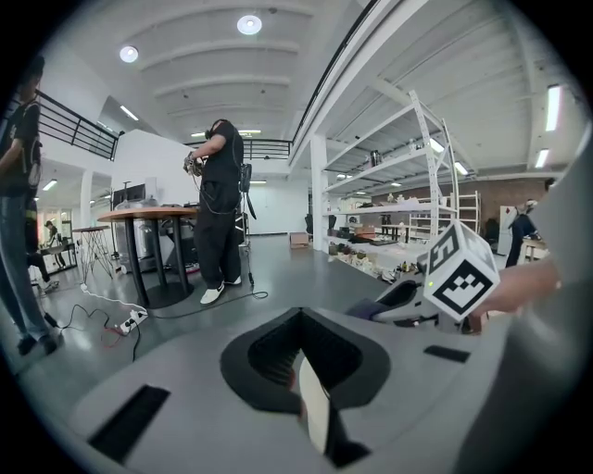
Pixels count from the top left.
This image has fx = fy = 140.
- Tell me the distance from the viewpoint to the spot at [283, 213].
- around 5.7 meters
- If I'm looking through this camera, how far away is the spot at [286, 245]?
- around 3.4 meters
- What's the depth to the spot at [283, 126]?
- around 5.5 meters
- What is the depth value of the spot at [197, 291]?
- around 1.1 meters
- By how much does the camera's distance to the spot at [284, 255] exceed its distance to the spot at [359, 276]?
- around 1.0 meters
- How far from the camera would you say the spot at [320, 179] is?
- around 2.5 meters
